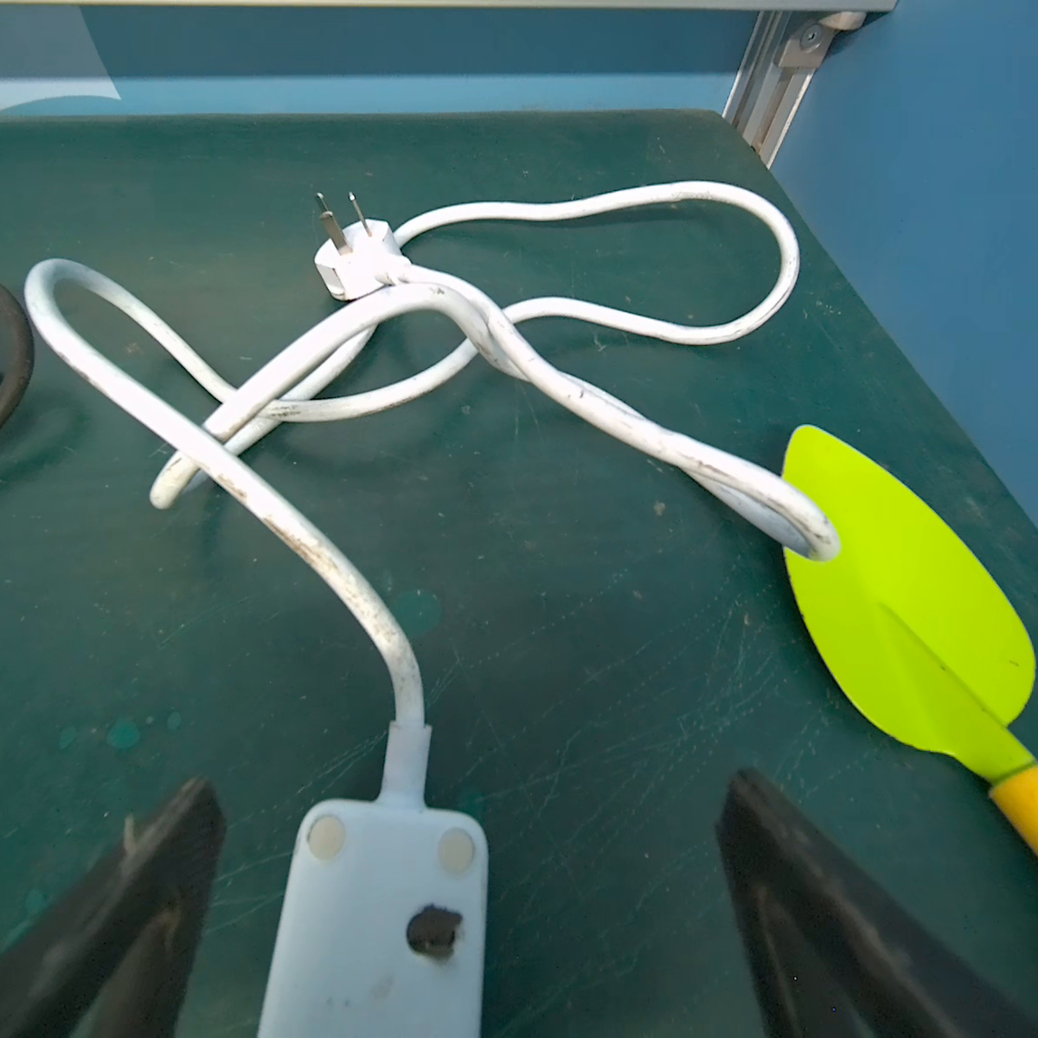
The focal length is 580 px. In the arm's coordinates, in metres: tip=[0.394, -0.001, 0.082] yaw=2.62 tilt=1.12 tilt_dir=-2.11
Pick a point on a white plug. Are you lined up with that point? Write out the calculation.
White plug: pixel (357, 261)
Going straight down, the gripper lands at: (455, 846)
Error right in the picture ≈ -0.044 m
Error up in the picture ≈ 0.209 m
Picture right, in the arm's axes = (cos(yaw), sin(yaw)) = (cos(2.62), sin(2.62)) = (-0.867, 0.498)
Picture up, in the arm's axes = (-sin(yaw), cos(yaw)) = (-0.498, -0.867)
Move = error right × picture right + error up × picture up = -0.044 × (-0.867, 0.498) + 0.209 × (-0.498, -0.867) = (-0.066, -0.203) m
New position = tip + move = (0.394, -0.001) + (-0.066, -0.203) = (0.328, -0.204) m
Distance to move = √((-0.066)² + (-0.203)²) = 0.213 m
Lined up (within 0.02 m)? 0.213 ≥ 0.02, so no
